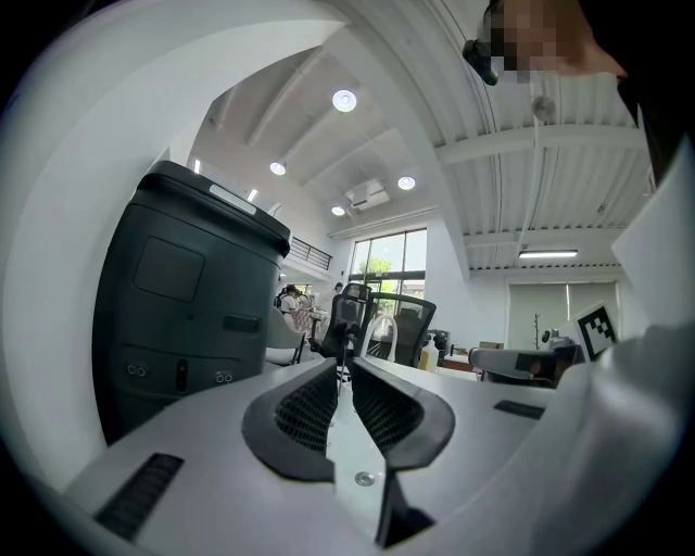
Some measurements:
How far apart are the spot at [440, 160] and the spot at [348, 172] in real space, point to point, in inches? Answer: 181.4 inches
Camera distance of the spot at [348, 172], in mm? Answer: 5083 millimetres
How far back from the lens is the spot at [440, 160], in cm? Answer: 129.0 centimetres
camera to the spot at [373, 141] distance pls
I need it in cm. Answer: 380.2 centimetres
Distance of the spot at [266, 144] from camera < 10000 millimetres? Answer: yes
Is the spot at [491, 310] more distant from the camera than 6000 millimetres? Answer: no
